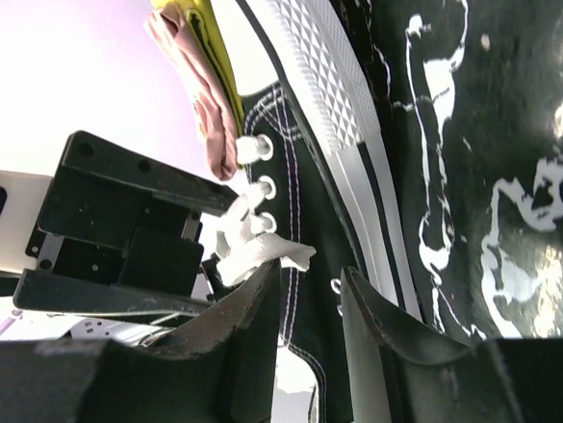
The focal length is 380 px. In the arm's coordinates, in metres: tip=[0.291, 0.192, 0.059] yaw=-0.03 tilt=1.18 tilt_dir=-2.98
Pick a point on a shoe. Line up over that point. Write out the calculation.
Shoe: at (294, 20)
Where the gripper would land: (420, 225)
Error right in the picture: about -0.059 m
Error up in the picture: about 0.064 m
Picture right, in the arm's axes = (cos(yaw), sin(yaw)) = (cos(-0.03), sin(-0.03)) = (1.000, -0.030)
Picture up, in the arm's axes = (-sin(yaw), cos(yaw)) = (0.030, 1.000)
Move = error right * picture right + error up * picture up = -0.059 * (1.000, -0.030) + 0.064 * (0.030, 1.000) = (-0.057, 0.066) m
Target = tip + move = (0.291, 0.192) + (-0.057, 0.066) = (0.234, 0.258) m
Distance to move = sqrt((-0.057)^2 + 0.066^2) = 0.087 m
Lined up before the move (within 0.02 m)? 0.087 >= 0.02, so no
